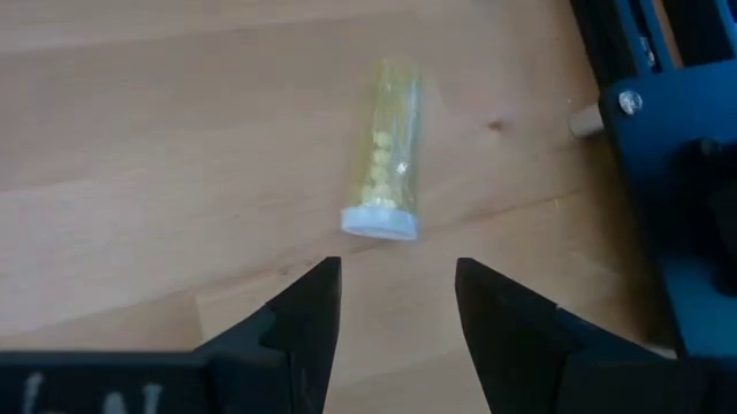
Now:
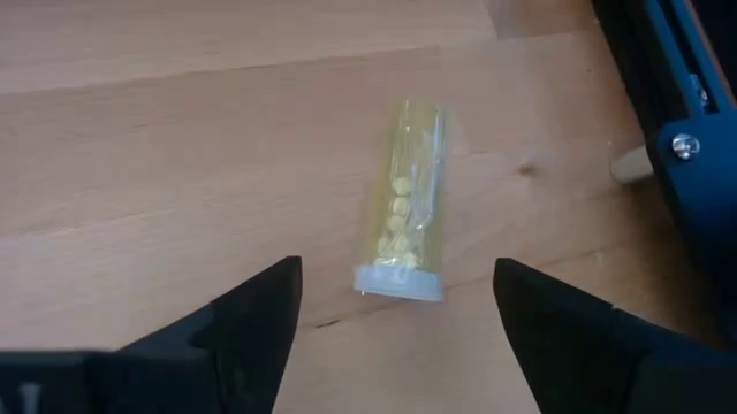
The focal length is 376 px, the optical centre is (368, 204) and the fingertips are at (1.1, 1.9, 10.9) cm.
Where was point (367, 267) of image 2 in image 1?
[352, 211]
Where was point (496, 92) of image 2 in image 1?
[469, 53]
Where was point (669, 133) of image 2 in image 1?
[617, 91]
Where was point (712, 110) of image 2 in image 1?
[657, 70]
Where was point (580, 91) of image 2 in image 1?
[546, 53]
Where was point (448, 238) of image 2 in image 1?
[424, 185]
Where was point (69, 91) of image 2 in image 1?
[64, 50]
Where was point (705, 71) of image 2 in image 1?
[653, 34]
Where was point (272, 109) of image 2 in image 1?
[261, 68]
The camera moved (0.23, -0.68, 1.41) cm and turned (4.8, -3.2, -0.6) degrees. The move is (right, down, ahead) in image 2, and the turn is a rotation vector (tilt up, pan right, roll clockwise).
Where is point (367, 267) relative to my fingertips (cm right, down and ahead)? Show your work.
Same point in image 1: (352, 211)
Lens distortion: small
Without the rotation = (352, 211) rotated by (-4.8, 3.2, 0.6) degrees = (373, 243)
Parallax in y = 243 - 267 = -24 px
Pixels from centre = 243 - 204 = 39 px
Depth = (focal length * move down - pixels from centre * move ahead) / parallax = (376 * (-0.68) - 39 * 1.41) / (-24) = (-255.68 - 54.99) / (-24) = -310.67 / (-24) = 12.9 cm
Right of the camera = (x - centre x) * depth / focal length = (367 - 368) * 12.9 / 376 = 0.0 cm
Down from the camera = (y - centre y) * depth / focal length = (267 - 204) * 12.9 / 376 = 2.2 cm
Offset = (right, down, depth) - fingertips = (0.0, 2.2, 12.9) - (1.1, 1.9, 10.9) = (-1.1, 0.3, 2.0) cm
Between the fingers? no
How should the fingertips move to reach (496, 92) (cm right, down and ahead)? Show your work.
Same point in image 1: (469, 53)
Lens distortion: small
Without the rotation = (469, 53) rotated by (-4.8, 3.2, 0.6) degrees = (490, 87)
Parallax in x = 490 - 496 = -6 px, too small to triangulate
Depth ~ 14.7 cm
Right of the camera = (x - centre x) * depth / focal length = (496 - 368) * 14.7 / 376 = 5.0 cm
Down from the camera = (y - centre y) * depth / focal length = (92 - 204) * 14.7 / 376 = -4.4 cm
Offset = (right, down, depth) - fingertips = (5.0, -4.4, 14.7) - (1.1, 1.9, 10.9) = (3.9, -6.3, 3.8) cm
Between the fingers? no
